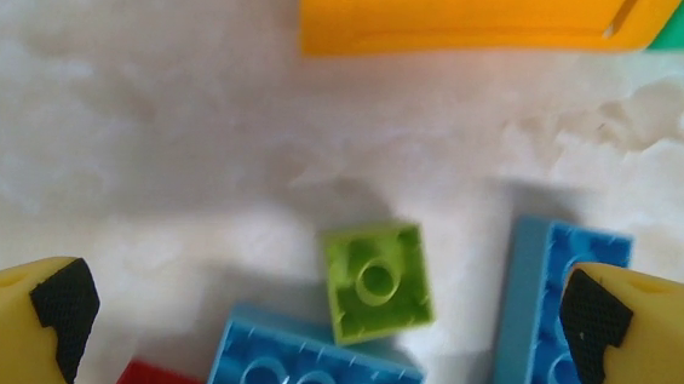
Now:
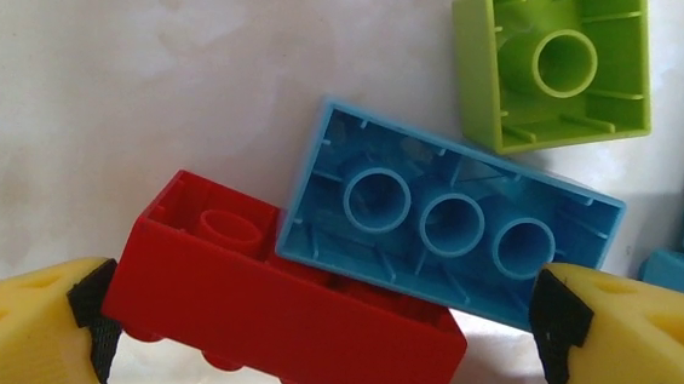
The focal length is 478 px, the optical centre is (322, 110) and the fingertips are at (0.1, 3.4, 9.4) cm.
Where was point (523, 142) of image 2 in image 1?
[355, 334]
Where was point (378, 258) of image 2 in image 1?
out of view
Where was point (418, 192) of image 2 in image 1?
[288, 376]
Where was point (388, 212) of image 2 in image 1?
out of view
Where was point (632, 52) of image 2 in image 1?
[417, 271]
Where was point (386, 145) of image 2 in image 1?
[267, 345]
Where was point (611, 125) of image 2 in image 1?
[408, 320]
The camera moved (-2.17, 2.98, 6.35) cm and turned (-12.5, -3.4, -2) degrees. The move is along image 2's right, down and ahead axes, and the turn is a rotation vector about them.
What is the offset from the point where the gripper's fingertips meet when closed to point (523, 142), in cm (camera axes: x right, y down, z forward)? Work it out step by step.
Same point in image 1: (355, 334)
Lens distortion: small
Without the rotation = (355, 334) rotated by (12.5, 3.4, 2) degrees = (375, 219)
Parallax in x = 375 - 523 = -148 px
Pixels from centre = 375 - 322 = 53 px
Depth = (focal length · move right - pixels from centre · move ahead) / parallax = (478 · (-2.17) - 53 · 6.35) / (-148) = (-1037.26 - 336.55) / (-148) = -1373.81 / (-148) = 9.3 cm
Right of the camera = (x - centre x) · depth / focal length = (523 - 322) · 9.3 / 478 = 3.9 cm
Down from the camera = (y - centre y) · depth / focal length = (142 - 110) · 9.3 / 478 = 0.6 cm
From the fingertips = (right, down, depth) - fingertips = (3.9, 0.6, 9.3) - (0.1, 3.4, 9.4) = (3.8, -2.8, -0.1) cm
Between the fingers? no
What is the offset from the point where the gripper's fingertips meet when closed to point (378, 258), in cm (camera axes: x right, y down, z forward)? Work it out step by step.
Same point in image 1: out of view, so can't triangulate
Estimated depth ≈ 9.6 cm
Right of the camera = (x - centre x) · depth / focal length = (378 - 322) · 9.6 / 478 = 1.1 cm
Down from the camera = (y - centre y) · depth / focal length = (258 - 110) · 9.6 / 478 = 3.0 cm
From the fingertips = (right, down, depth) - fingertips = (1.1, 3.0, 9.6) - (0.1, 3.4, 9.4) = (1.0, -0.4, 0.2) cm
Between the fingers? yes
